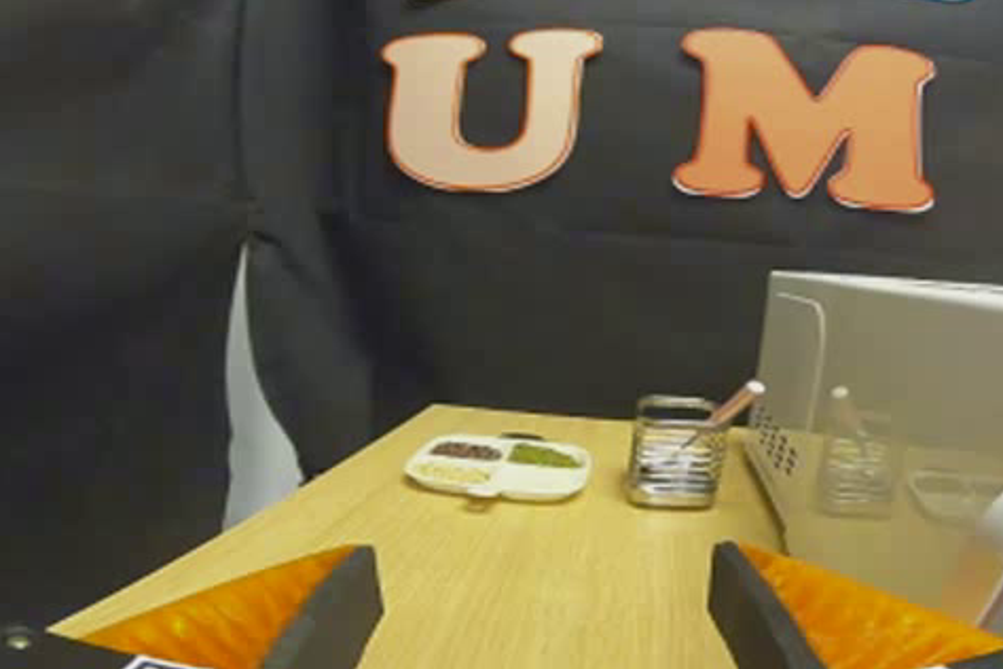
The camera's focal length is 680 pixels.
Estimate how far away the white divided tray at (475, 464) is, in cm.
65.0
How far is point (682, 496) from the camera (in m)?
0.56
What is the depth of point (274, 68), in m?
1.02
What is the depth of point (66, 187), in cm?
68.7
